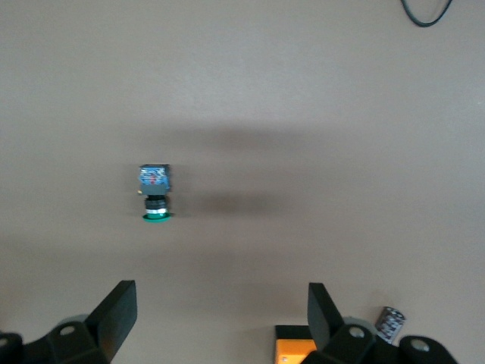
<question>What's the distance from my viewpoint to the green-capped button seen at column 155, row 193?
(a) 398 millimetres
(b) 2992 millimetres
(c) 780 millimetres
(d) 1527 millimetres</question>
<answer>(a) 398 millimetres</answer>
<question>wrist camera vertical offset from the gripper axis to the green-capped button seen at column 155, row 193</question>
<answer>up: 18 millimetres</answer>
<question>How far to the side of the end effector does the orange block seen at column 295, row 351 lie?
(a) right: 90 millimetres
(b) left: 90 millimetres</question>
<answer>(a) right: 90 millimetres</answer>
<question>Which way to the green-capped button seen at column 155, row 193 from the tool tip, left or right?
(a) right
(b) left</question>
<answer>(b) left</answer>
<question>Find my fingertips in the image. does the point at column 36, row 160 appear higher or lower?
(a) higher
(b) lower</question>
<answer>(a) higher</answer>
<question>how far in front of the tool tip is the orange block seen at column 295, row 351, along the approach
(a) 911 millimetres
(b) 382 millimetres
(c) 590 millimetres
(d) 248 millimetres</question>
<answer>(d) 248 millimetres</answer>
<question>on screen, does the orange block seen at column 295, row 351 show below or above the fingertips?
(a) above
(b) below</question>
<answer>(b) below</answer>
